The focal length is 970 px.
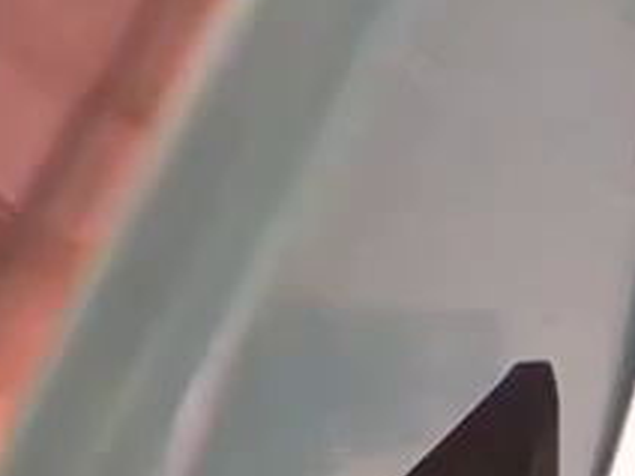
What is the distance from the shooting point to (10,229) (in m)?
0.179

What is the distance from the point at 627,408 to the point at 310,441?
0.063 metres

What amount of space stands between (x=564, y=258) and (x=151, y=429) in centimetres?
8.3

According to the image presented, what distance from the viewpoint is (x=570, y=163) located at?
18.9 centimetres

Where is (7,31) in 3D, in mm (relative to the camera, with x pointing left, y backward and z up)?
(50, -179, 35)

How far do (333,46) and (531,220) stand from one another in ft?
0.165

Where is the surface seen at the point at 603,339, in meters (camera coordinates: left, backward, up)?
(-0.057, -0.189, -0.021)

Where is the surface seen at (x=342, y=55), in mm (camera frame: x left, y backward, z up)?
(-6, -185, 34)

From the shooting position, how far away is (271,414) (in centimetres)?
18.2

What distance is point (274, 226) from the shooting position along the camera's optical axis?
0.602 ft

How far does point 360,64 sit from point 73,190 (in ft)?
0.181

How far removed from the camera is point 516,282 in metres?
0.187

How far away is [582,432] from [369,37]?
0.088m

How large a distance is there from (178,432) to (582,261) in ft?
0.269

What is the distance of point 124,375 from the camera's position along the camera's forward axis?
0.181 meters

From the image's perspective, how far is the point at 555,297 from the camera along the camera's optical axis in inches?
7.40

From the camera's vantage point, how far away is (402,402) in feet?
0.605

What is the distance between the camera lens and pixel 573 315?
18.8 centimetres
